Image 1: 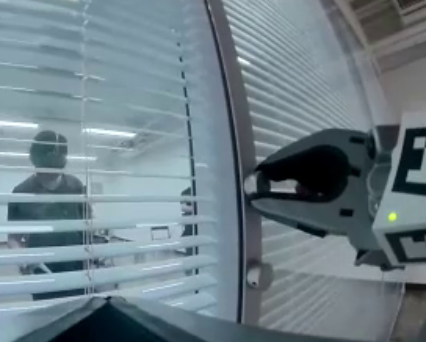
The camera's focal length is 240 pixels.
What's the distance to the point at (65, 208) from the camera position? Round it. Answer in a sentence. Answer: From the viewpoint of this photo, the point at (65, 208) is 15 centimeters away.
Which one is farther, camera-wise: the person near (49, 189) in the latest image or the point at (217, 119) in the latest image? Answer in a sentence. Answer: For the person near (49, 189) in the latest image versus the point at (217, 119) in the latest image, the deeper object is the point at (217, 119) in the latest image.
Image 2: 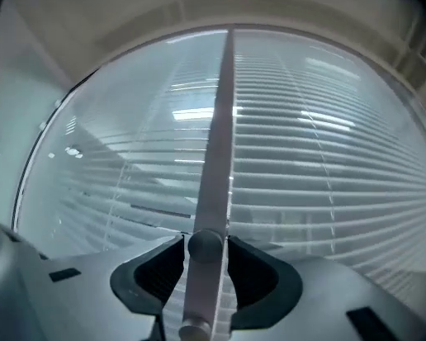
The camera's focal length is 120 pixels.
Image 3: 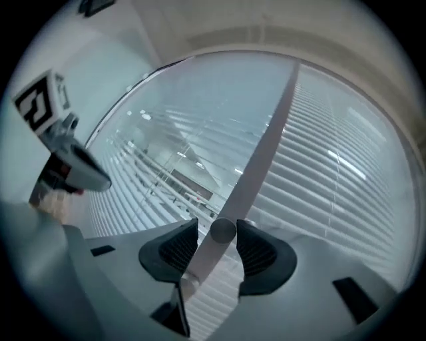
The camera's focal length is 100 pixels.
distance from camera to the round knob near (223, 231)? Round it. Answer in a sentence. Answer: Relative to the camera, the round knob near (223, 231) sits at a depth of 10 centimeters.
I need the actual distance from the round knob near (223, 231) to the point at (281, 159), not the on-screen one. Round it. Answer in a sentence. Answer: In the real scene, the round knob near (223, 231) and the point at (281, 159) are separated by 14 centimeters, point to point.
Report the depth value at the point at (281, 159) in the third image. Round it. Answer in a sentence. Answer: The point at (281, 159) in the third image lies at roughly 15 centimeters from the camera.
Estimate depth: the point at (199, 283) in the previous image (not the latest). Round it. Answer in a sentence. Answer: The point at (199, 283) in the previous image (not the latest) is at a depth of 10 centimeters.
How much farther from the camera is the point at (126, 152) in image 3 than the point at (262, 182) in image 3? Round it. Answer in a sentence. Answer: How much farther the point at (126, 152) in image 3 is than the point at (262, 182) in image 3 from the camera: 15 centimeters.
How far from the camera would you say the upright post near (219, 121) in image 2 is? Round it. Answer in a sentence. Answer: Along the camera's viewing axis, the upright post near (219, 121) in image 2 is 17 centimeters out.
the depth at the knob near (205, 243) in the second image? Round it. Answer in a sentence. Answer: The range from the camera to the knob near (205, 243) in the second image is 11 centimeters.
